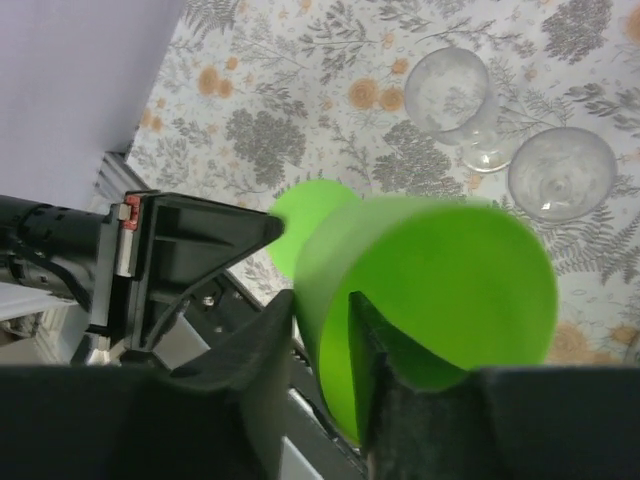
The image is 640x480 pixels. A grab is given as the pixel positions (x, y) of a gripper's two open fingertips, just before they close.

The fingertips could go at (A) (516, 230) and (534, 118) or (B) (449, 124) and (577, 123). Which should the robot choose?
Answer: A

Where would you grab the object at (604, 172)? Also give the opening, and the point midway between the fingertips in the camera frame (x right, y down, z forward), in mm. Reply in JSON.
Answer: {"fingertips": [[494, 171], [628, 187]], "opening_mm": 75, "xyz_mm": [147, -41, 244]}

